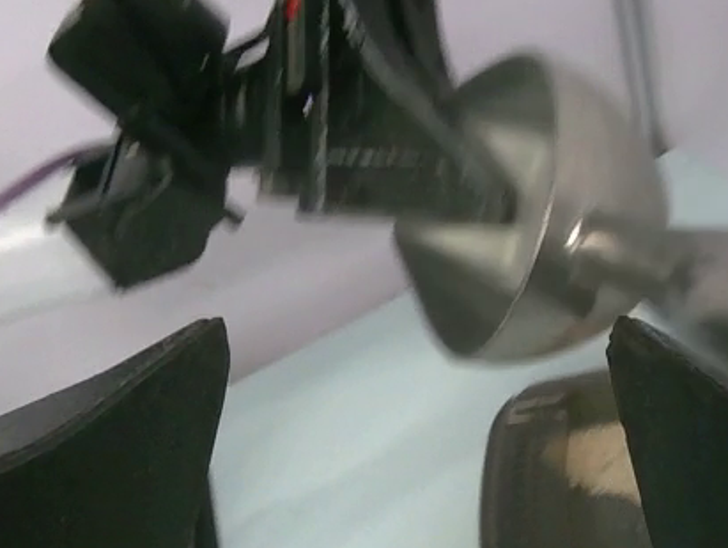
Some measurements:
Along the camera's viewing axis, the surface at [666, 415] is 4.4 in out.
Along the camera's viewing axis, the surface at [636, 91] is 33.6 in out.
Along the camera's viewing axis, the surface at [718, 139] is 30.2 in out.
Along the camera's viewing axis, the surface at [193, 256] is 15.1 in out.
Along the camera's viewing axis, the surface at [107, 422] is 3.8 in out.
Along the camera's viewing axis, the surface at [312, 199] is 10.7 in out.
